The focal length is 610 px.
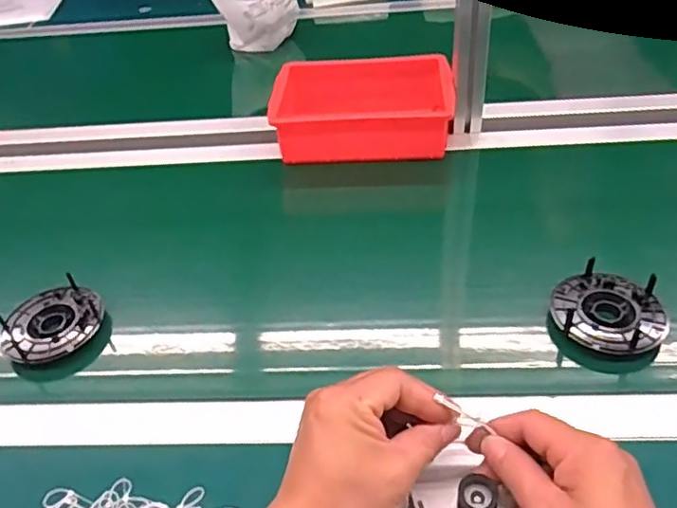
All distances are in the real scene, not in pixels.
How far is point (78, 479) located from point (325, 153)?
48.8cm

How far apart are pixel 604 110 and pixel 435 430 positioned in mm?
675

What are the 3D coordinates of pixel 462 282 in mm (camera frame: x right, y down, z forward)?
(214, 50, 1050)

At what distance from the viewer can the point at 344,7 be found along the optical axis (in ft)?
4.16

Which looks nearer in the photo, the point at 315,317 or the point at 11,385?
the point at 11,385

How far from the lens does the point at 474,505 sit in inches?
14.10

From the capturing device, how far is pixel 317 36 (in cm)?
128.9

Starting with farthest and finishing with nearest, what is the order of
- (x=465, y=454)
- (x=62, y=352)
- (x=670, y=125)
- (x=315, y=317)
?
(x=315, y=317) → (x=670, y=125) → (x=62, y=352) → (x=465, y=454)

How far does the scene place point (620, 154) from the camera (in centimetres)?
84.5

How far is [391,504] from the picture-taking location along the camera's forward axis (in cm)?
33.5

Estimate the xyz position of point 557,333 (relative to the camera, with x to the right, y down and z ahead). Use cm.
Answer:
(21.0, 7.6, 58.4)

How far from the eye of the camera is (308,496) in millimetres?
325

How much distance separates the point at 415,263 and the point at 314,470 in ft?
2.58

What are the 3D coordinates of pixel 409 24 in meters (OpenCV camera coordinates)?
(0.148, -0.482, 1.276)

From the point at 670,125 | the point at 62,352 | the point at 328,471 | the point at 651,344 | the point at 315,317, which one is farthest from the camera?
the point at 315,317

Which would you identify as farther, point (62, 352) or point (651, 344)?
point (62, 352)

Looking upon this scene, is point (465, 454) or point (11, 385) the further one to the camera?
point (11, 385)

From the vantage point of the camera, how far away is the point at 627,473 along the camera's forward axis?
1.042 feet

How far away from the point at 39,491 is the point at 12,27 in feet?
3.78

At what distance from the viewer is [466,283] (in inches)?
41.45

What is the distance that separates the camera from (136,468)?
1.683ft

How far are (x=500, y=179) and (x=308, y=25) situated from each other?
2.018ft

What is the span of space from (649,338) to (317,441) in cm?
36.6
